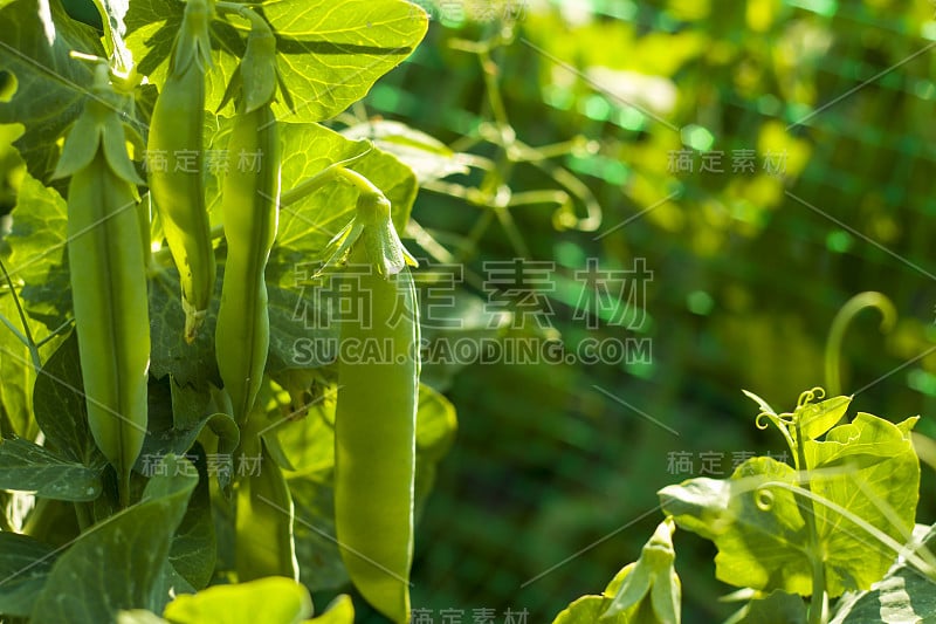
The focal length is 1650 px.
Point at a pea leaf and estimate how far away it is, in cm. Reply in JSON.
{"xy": [778, 516], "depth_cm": 35.4}
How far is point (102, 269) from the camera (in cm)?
31.1
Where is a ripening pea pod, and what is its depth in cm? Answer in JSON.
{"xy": [107, 276], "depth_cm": 31.2}
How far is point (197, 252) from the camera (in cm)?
32.9
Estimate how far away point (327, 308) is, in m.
0.365
